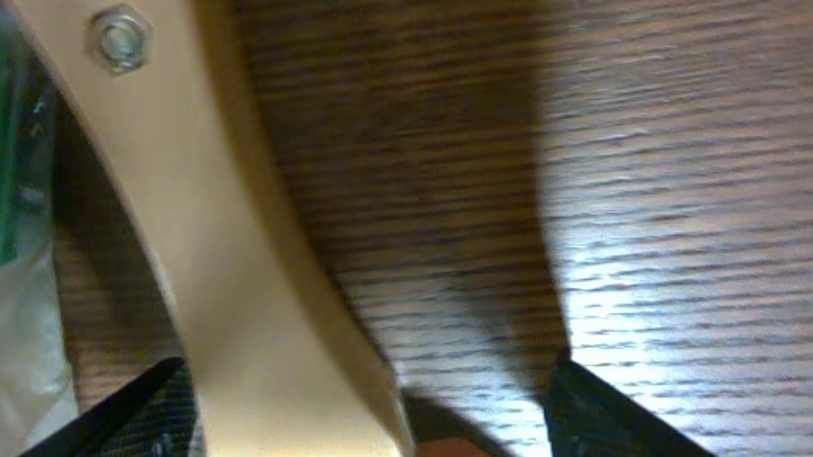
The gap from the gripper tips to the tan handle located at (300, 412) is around 2.4 cm.
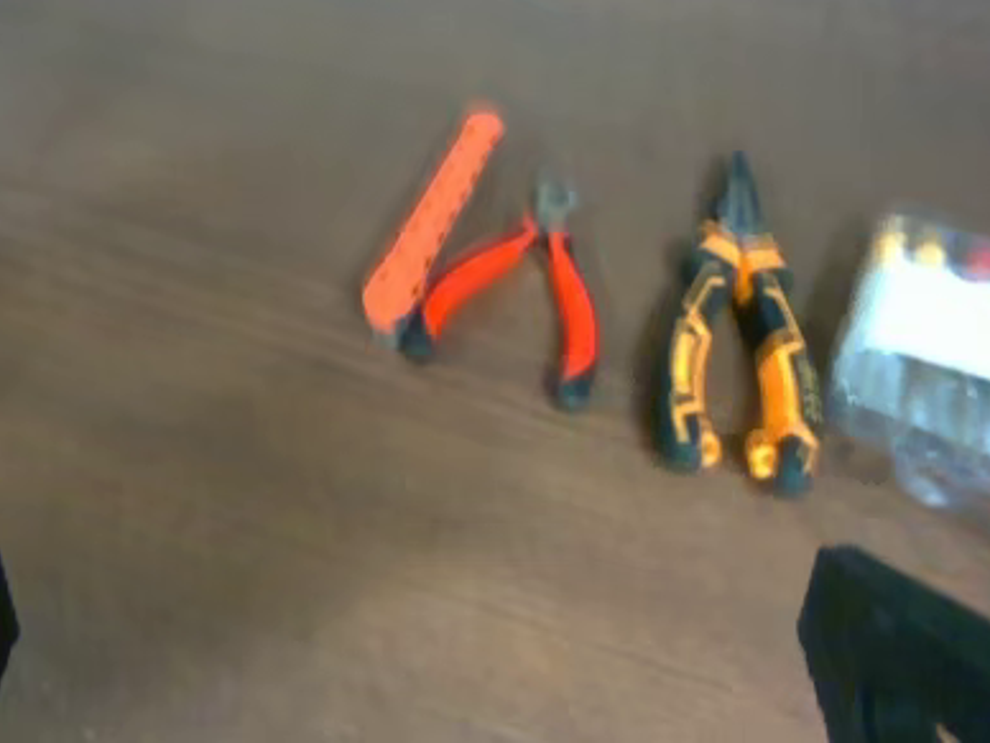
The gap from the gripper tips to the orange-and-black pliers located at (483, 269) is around 24.0 cm.
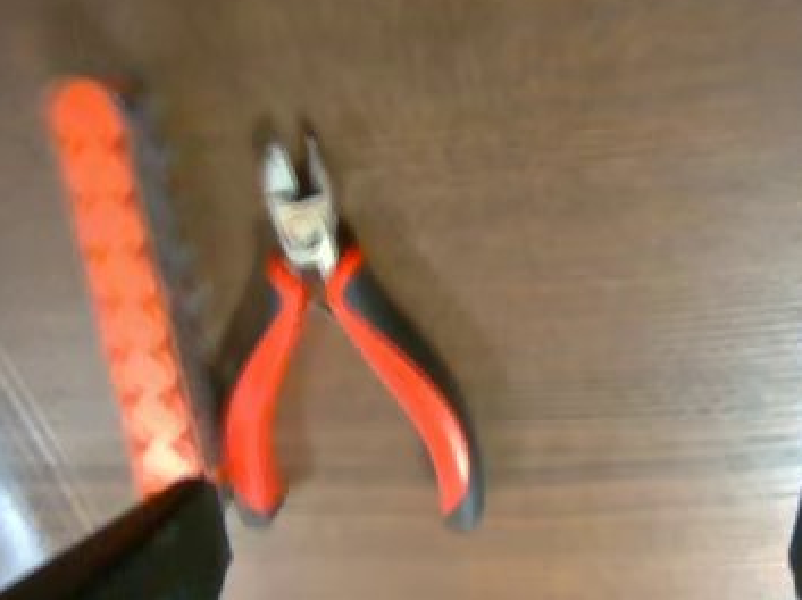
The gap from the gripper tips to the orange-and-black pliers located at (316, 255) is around 9.9 cm.
